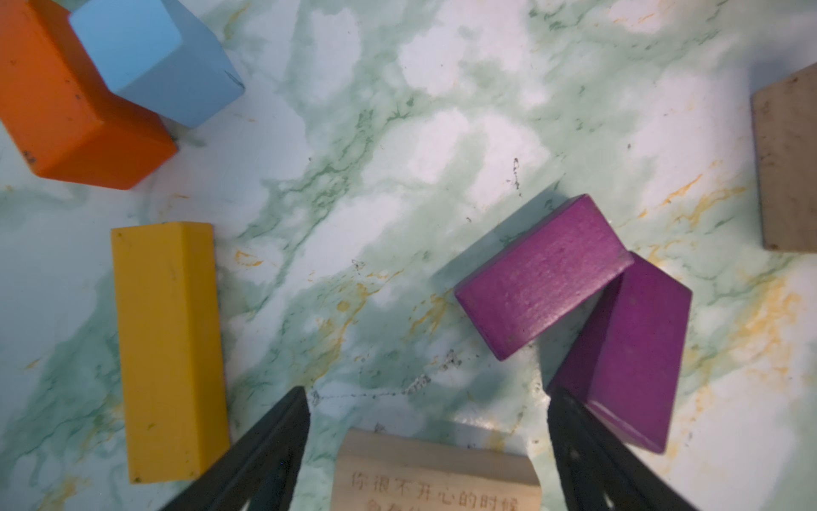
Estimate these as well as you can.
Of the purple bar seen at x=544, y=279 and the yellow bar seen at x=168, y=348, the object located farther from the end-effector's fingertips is the yellow bar.
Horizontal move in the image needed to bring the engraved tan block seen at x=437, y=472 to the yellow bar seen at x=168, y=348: left.
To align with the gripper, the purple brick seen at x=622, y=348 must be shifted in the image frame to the left.
